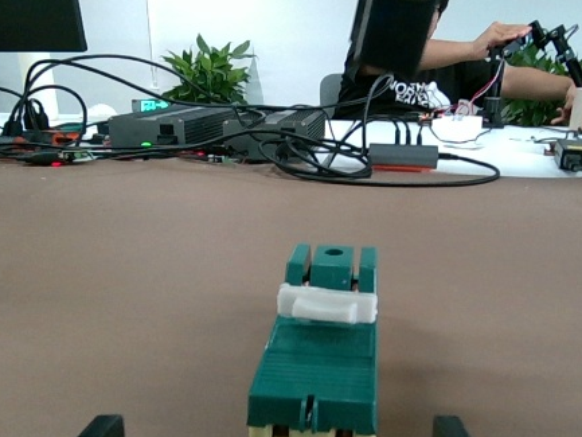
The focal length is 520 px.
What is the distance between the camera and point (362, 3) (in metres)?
0.287

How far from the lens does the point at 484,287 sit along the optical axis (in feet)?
1.061

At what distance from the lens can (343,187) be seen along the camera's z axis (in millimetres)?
583

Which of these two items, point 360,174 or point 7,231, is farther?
point 360,174

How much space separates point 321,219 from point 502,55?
3.106 feet

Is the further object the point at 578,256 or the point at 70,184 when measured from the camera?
the point at 70,184

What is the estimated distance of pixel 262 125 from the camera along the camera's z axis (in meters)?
0.738

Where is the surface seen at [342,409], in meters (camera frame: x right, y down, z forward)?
(0.017, 0.063, 0.167)

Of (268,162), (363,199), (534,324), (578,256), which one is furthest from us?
(268,162)

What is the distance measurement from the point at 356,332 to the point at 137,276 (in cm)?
18.9

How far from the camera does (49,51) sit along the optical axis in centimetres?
86.4

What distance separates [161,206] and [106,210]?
0.050 metres

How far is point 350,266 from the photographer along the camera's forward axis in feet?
0.756

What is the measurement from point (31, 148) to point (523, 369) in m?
0.721

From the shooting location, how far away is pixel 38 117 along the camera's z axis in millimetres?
853

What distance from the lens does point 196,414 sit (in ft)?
0.679

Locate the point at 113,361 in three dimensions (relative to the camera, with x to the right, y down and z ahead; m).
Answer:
(-0.084, 0.068, 0.247)

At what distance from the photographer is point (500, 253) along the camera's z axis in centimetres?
38.0

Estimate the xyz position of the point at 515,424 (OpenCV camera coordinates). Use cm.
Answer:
(8.9, 8.1, 19.6)

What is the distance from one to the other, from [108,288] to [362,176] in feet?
1.226

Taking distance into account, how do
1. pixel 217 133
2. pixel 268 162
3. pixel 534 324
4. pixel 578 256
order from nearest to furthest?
pixel 534 324, pixel 578 256, pixel 268 162, pixel 217 133

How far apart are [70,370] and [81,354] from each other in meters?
0.015

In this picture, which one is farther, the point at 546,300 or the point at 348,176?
the point at 348,176
